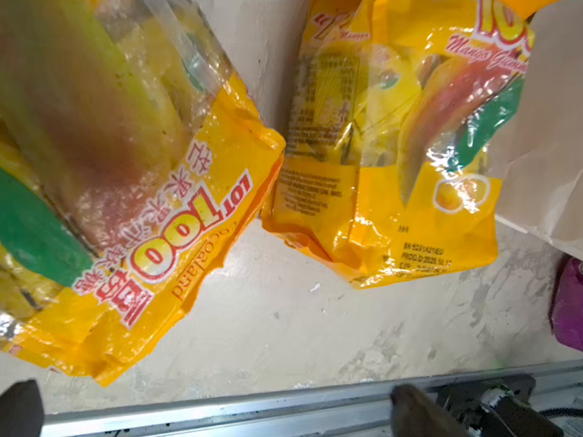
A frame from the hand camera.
Q: What's the z-distance of pixel (521, 386) from the camera? Roughly is fine.
A: 54 centimeters from the camera.
Q: Pixel (26, 106) or pixel (400, 210), which one's closer?
A: Pixel (26, 106) sits closer.
Q: How far is pixel (452, 171) from where the picture was taken? Roughly is fine.
A: 23 centimeters or so.
Q: Give the 3D distance separating pixel (99, 192) and pixel (521, 386). Roughly is fine.
A: Approximately 58 centimeters.
Q: camera to pixel (320, 348) distance pls
Roughly is fine.
A: Maybe 30 centimeters.
Q: Of the two, pixel (392, 183) and pixel (99, 192), which one is farther back?
A: I'd go with pixel (392, 183).
Q: Distance of pixel (452, 171) relative to pixel (392, 183)? Roughly is fine.
A: approx 5 centimeters
Q: Say how far pixel (320, 348) is from pixel (26, 106). Roughly is fine.
A: Just about 26 centimeters.
